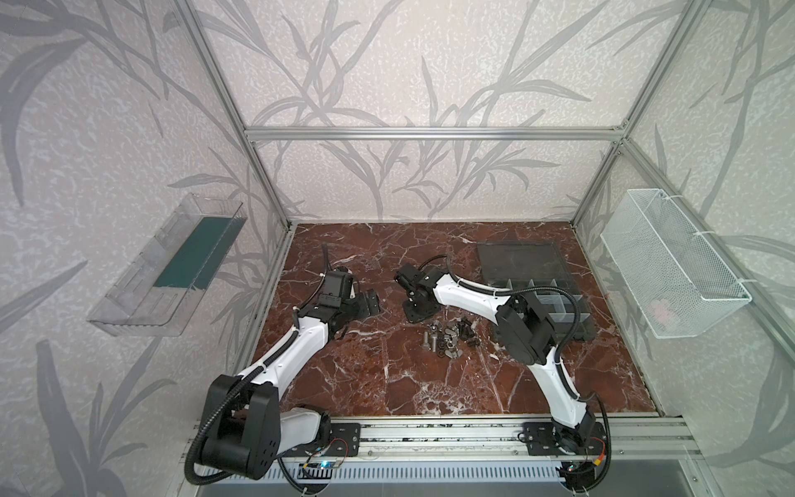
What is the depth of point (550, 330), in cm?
58.8
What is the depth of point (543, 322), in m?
0.586
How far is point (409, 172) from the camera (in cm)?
110.1
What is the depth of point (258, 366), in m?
0.455
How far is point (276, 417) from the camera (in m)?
0.438
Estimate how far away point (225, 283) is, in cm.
90.9
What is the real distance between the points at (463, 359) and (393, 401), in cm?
22.7
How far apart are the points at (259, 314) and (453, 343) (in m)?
0.641
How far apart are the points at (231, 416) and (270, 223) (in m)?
0.863
